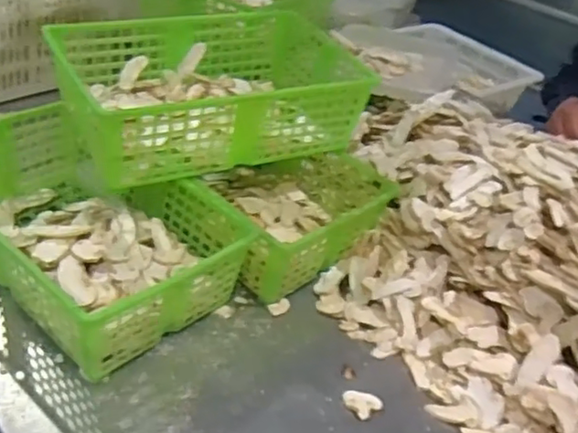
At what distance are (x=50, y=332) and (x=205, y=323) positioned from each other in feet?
0.53

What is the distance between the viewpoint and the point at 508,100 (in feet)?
5.78

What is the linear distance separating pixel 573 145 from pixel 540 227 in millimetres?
219

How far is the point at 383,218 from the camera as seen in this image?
0.77 m

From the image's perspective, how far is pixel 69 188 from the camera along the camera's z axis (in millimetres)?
807

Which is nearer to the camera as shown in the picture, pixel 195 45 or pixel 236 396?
pixel 236 396

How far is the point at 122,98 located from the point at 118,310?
30.2 cm

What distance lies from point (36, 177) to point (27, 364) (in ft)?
0.95

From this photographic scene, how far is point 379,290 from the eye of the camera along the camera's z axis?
718 mm

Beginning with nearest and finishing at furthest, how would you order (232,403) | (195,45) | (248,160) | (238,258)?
(232,403) < (238,258) < (248,160) < (195,45)

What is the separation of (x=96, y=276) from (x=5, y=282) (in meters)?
0.09

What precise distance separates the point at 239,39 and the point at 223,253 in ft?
1.15

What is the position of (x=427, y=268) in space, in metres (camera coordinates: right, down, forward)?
(0.158, 0.061, 0.722)

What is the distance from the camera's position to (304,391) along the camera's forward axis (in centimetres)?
61.8

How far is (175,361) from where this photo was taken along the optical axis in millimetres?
618

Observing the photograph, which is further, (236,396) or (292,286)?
(292,286)

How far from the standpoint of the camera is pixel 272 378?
0.62 m

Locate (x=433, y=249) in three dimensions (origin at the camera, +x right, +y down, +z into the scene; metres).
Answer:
(0.167, 0.040, 0.732)

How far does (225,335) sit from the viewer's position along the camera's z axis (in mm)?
659

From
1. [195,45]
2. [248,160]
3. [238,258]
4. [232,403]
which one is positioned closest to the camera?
[232,403]

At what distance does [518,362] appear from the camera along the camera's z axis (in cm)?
64.2

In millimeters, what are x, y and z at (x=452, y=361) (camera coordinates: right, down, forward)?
(171, 154, 657)
